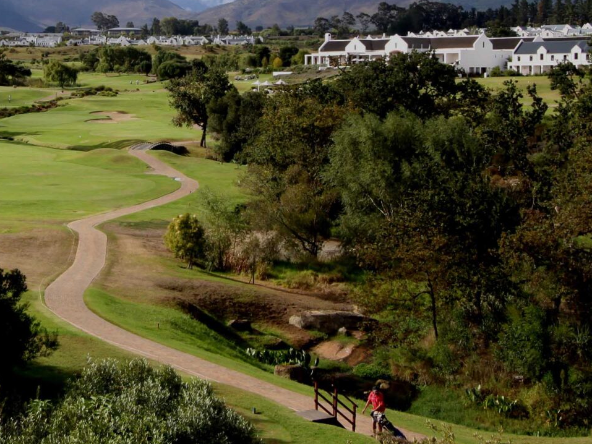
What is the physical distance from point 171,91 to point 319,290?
38583 millimetres

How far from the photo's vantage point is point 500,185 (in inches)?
1527

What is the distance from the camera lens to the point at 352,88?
54.6 m

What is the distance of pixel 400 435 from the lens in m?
18.7

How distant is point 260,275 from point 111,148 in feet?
91.4

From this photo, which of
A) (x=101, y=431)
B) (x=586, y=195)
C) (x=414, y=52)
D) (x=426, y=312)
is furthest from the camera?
(x=414, y=52)

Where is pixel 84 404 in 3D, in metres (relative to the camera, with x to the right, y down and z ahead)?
(-3.35, 2.87, 13.48)

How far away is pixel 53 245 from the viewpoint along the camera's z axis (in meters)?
33.9

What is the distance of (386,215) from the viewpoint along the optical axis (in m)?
36.7

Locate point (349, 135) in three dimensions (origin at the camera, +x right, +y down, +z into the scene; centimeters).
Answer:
(240, -410, 4059)

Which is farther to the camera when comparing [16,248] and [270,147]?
[270,147]

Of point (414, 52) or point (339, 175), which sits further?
point (414, 52)

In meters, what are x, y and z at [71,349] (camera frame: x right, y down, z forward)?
(-5.82, 3.29, 21.98)

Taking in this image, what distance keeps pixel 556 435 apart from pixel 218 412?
14.5 metres

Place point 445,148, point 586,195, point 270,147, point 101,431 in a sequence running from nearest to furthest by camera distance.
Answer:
point 101,431
point 586,195
point 445,148
point 270,147

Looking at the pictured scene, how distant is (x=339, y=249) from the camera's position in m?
41.0

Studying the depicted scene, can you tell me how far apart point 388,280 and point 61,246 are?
1289 cm

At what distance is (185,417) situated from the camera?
1377cm

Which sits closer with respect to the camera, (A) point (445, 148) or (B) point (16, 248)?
(B) point (16, 248)

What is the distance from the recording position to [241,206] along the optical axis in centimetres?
4150

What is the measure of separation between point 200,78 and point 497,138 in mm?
35490

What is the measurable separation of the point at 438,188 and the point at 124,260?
40.2 feet

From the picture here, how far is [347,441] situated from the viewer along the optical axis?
17.7m
